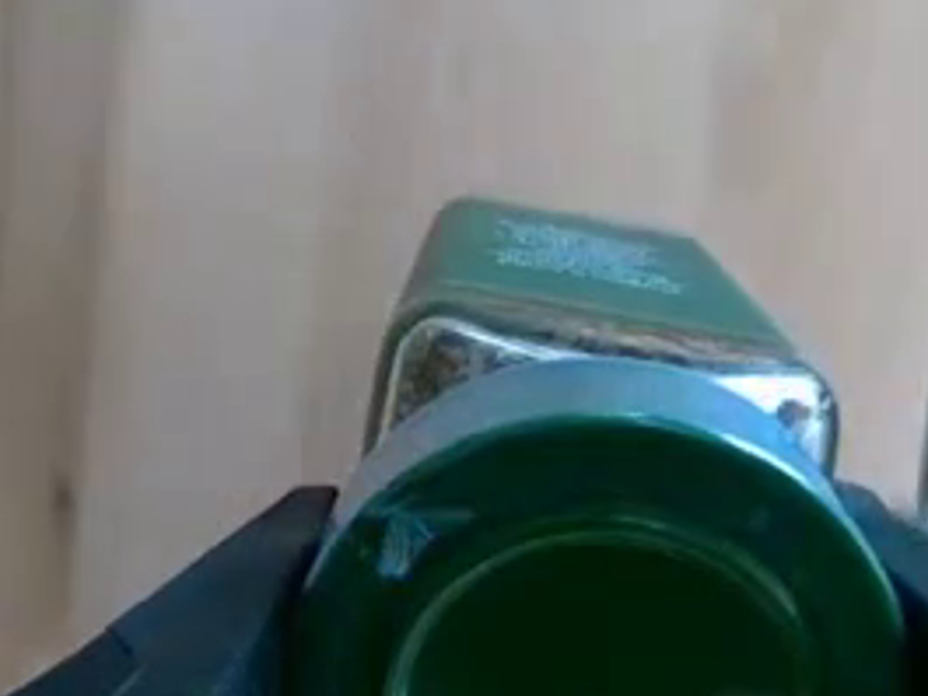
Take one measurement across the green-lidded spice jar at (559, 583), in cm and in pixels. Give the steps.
True span ≈ 4.1 cm
Endpoints: (338, 512), (894, 692)
Span in pixels = √((894 - 338)² + (692 - 512)²) = 584 px
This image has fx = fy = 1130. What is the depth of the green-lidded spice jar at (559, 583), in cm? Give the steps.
Distance from the camera = focal length × true span / span in pixels = 1130 × 4.1 / 584 = 7.9 cm
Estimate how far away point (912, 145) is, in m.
0.268
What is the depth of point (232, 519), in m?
0.231
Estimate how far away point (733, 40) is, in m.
0.253
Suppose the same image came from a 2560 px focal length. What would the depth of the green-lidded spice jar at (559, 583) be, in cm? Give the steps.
Distance from the camera = focal length × true span / span in pixels = 2560 × 4.1 / 584 = 18.0 cm
